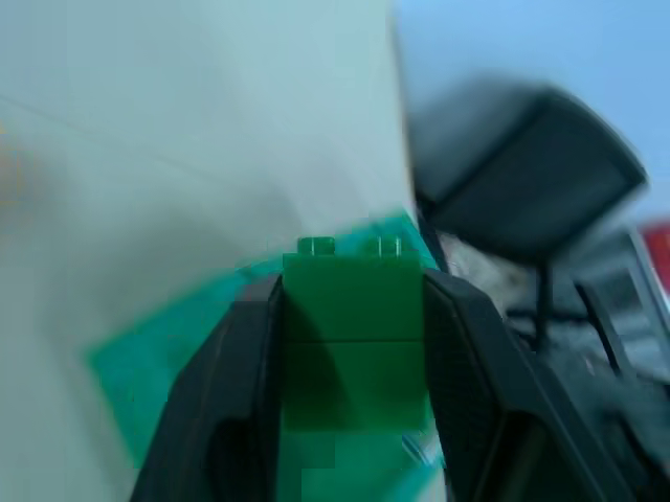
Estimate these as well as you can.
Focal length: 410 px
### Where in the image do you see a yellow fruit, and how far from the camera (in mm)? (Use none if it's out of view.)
none

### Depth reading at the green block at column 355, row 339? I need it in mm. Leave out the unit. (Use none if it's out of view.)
86

